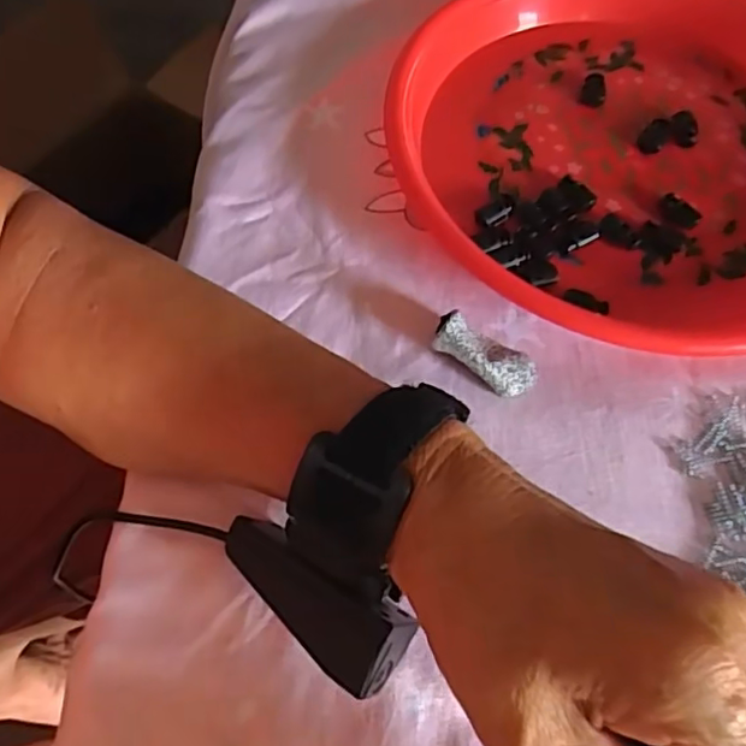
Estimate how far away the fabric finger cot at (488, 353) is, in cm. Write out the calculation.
Endpoints: (438, 324), (532, 387)
Physical size ≈ 5.0 cm
Size in pixels = sqrt((532 - 438)^2 + (387 - 324)^2) = 113 px
Focal length ≈ 690 px
Distance from the camera = focal length * physical size / size in pixels = 690 * 5.0 / 113 = 30.5 cm
